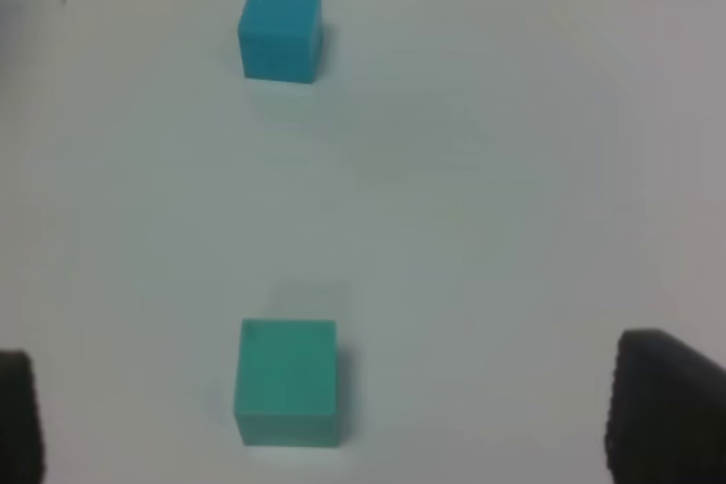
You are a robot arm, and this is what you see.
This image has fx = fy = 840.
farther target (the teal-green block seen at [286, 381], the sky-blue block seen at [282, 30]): the sky-blue block
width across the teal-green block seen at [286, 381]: 0.04 meters
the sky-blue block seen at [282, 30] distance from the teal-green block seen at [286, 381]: 0.19 meters
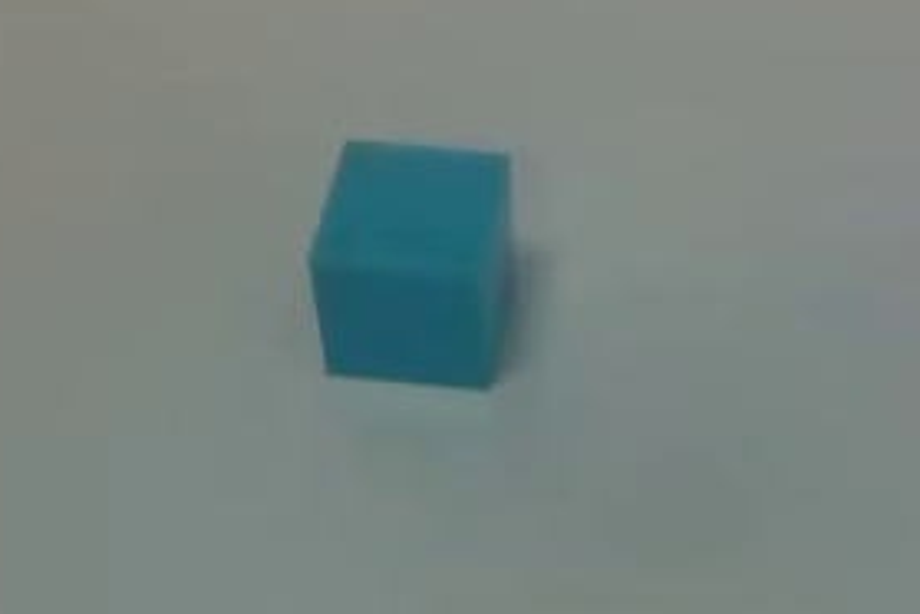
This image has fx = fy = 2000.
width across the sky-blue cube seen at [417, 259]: 0.04 meters
